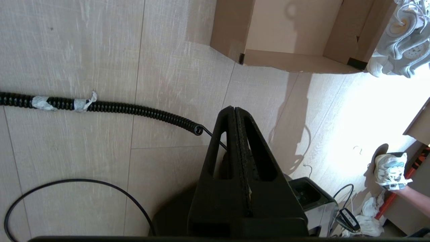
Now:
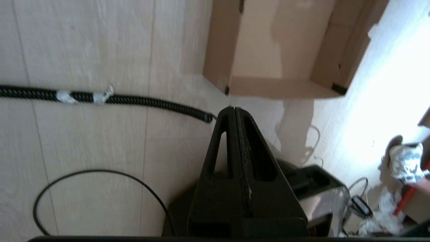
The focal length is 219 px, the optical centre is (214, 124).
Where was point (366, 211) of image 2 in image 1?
[353, 224]
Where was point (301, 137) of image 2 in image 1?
[292, 146]
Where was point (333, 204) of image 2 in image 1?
[322, 219]
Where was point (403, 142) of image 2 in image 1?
[389, 151]
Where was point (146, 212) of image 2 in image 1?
[130, 220]
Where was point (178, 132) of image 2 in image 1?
[166, 141]
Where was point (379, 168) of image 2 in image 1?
[364, 174]
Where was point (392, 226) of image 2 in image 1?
[374, 230]
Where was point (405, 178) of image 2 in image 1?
[390, 185]
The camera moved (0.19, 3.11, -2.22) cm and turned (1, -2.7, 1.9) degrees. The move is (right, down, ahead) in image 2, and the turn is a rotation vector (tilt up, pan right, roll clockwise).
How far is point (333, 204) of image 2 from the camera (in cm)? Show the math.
Match in image 1: (322, 219)
Lens distortion: small
Without the rotation = (322, 219) rotated by (-1, 2.7, -1.9) degrees = (339, 222)
Parallax in y = 222 - 204 = 18 px
Pixels from centre = 222 - 124 = 98 px
Depth = (focal length * move down - pixels from centre * move ahead) / parallax = (219 * 3.11 - 98 * (-2.22)) / 18 = (681.09 - (-217.56)) / 18 = 898.65 / 18 = 49.9 cm
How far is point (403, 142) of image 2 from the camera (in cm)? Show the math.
Match in image 1: (389, 151)
Lens distortion: too large to triangulate
Estimated depth ≈ 106.2 cm
